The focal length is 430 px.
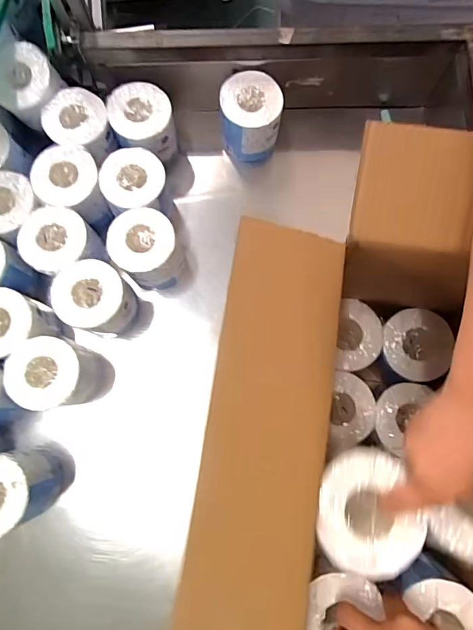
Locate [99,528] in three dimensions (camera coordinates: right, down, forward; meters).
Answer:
(-0.236, 0.368, 0.750)

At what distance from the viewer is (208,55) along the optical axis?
0.640m

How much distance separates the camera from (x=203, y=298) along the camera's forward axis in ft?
2.460

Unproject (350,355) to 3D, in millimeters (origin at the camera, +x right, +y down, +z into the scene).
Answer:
(153, 54, 571)

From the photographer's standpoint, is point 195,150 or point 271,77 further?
point 195,150

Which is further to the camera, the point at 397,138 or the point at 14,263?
the point at 14,263

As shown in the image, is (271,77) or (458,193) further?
(271,77)

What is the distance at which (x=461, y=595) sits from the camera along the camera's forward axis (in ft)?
1.371

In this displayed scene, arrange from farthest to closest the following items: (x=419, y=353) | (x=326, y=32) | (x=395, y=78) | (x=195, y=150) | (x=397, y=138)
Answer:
(x=195, y=150)
(x=395, y=78)
(x=326, y=32)
(x=419, y=353)
(x=397, y=138)

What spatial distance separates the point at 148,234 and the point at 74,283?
12.4cm

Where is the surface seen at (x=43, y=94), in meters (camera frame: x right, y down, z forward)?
(-0.294, -0.337, 0.646)

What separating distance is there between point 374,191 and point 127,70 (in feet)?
1.648

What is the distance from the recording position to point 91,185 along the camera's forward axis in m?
0.632

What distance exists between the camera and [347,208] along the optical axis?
2.488 ft

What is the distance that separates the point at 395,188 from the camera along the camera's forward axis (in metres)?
0.369

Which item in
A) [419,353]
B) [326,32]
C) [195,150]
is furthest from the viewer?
[195,150]

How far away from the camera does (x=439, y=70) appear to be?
67.8 centimetres

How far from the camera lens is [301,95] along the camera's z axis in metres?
0.737

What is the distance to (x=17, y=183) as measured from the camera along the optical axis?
0.628 metres

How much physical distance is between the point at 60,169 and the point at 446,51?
61.3 cm

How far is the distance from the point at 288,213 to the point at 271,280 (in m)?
0.400

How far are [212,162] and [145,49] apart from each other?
19.8 cm

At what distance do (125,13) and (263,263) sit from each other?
76.21 inches
